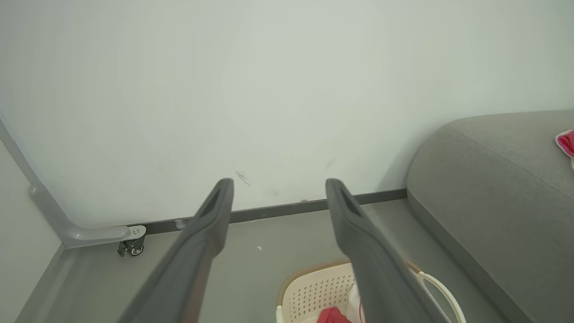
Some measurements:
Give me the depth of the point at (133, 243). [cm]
around 61.6 cm
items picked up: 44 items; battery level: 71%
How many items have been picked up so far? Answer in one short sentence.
So far, 44 items have been picked up.
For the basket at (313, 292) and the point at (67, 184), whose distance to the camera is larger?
the point at (67, 184)
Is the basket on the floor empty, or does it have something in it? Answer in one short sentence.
It has something in it, including something red.
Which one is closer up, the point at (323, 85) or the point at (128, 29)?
the point at (128, 29)
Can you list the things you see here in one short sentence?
I see a cream basket with red and white items in it, a grey padded piece of furniture with something red on it, a metal leg with a black caster, a white wall and two gripper fingers.
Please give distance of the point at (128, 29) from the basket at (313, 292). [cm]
around 62.0 cm
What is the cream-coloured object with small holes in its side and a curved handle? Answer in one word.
Basket
